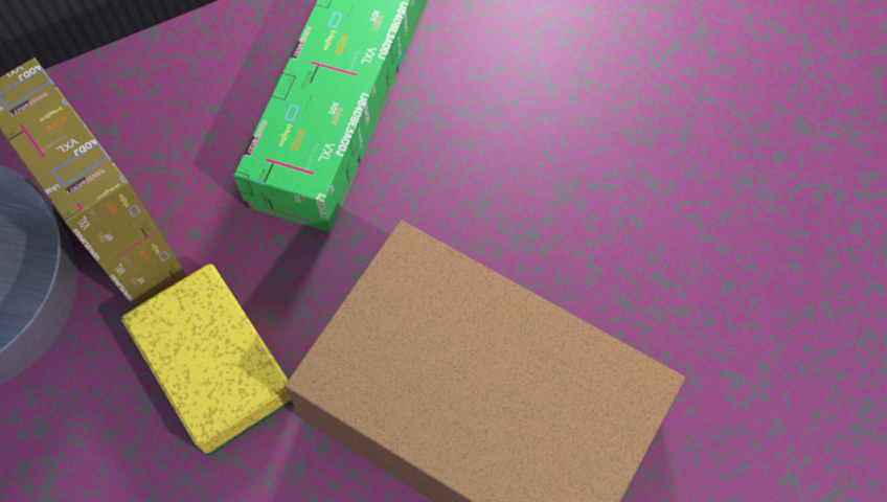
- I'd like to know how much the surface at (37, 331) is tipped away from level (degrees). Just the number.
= 85
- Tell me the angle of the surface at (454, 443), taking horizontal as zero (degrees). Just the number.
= 0
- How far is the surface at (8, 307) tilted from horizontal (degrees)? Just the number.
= 0
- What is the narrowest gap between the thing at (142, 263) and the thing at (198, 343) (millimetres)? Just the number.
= 11
